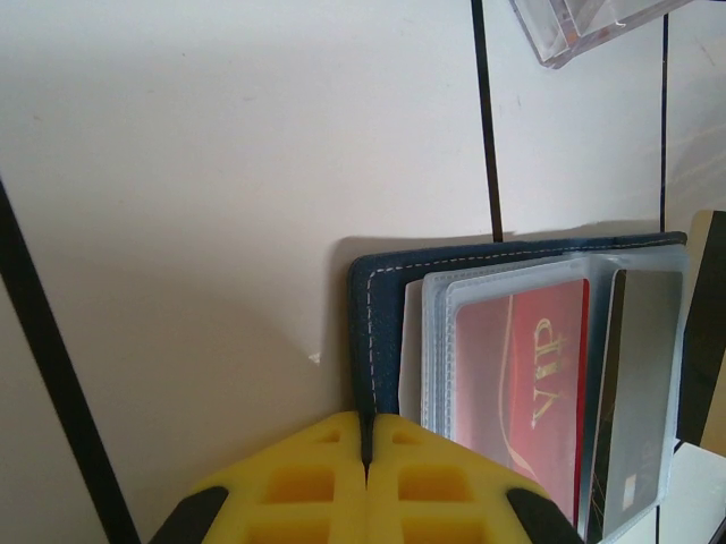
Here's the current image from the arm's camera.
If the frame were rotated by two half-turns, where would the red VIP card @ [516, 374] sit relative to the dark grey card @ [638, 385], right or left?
Left.
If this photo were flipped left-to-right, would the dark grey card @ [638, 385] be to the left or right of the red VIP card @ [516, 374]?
Left.
